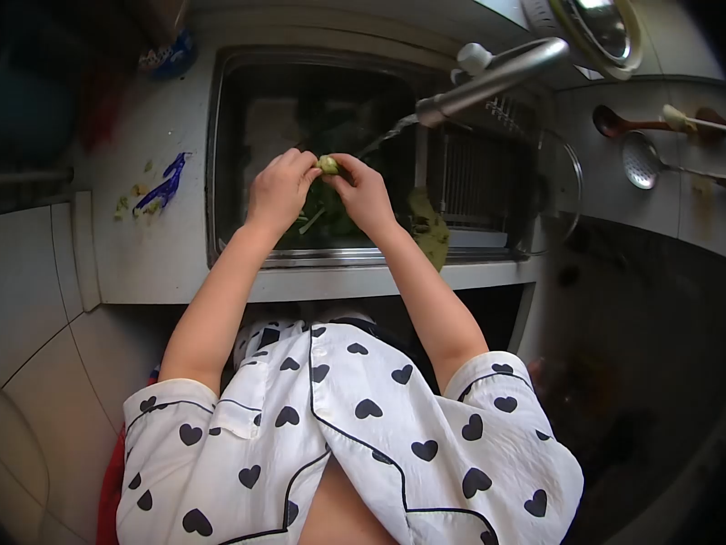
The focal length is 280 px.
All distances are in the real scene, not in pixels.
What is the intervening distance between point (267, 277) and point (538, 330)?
31.29 inches

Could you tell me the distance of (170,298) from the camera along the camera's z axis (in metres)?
0.42

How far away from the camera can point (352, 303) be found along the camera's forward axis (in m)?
0.75

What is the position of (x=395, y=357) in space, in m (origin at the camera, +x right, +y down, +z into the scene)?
(0.038, 0.097, 0.306)

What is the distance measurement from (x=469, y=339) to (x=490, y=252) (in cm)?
36.8

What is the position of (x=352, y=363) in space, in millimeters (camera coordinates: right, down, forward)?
(-10, 95, 280)

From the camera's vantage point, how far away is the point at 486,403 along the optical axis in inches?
8.71

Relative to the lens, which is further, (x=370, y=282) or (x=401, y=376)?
(x=370, y=282)

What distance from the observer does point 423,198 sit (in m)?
0.54

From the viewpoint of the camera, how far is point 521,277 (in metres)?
0.66

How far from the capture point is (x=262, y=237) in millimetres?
314

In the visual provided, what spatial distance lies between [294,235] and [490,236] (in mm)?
480

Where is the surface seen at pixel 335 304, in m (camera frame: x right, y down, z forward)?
(-0.073, 0.084, 0.728)

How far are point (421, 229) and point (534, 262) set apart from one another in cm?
38.0

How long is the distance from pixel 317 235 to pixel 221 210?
0.24 metres

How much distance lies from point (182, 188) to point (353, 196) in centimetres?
29.4

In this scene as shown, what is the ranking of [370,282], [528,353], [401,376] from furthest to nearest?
[528,353] > [370,282] > [401,376]

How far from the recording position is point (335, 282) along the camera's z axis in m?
0.51

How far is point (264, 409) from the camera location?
23.6 cm

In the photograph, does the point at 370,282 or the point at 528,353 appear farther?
the point at 528,353

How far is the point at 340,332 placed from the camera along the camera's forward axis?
346 mm

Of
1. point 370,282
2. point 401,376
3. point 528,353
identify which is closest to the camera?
point 401,376
